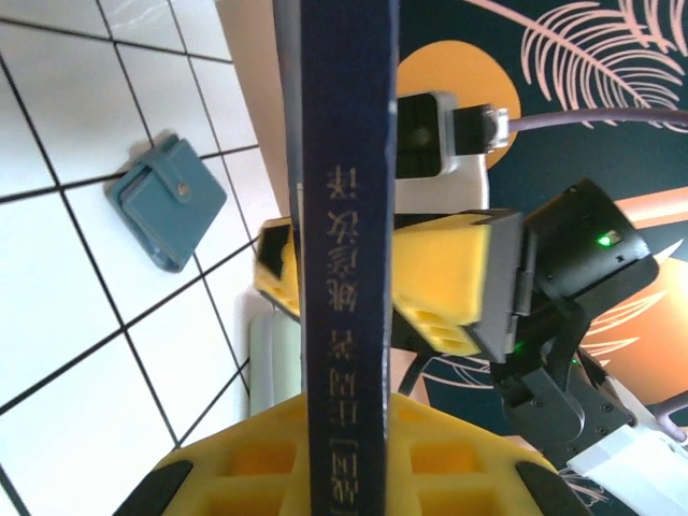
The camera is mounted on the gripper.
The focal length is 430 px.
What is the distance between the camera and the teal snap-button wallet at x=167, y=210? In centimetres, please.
33.1 cm

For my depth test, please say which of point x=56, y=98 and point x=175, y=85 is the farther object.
Point x=175, y=85

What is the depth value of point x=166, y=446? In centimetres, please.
30.8 cm

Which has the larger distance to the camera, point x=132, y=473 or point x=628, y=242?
Point x=132, y=473

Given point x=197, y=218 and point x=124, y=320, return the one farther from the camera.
Point x=197, y=218

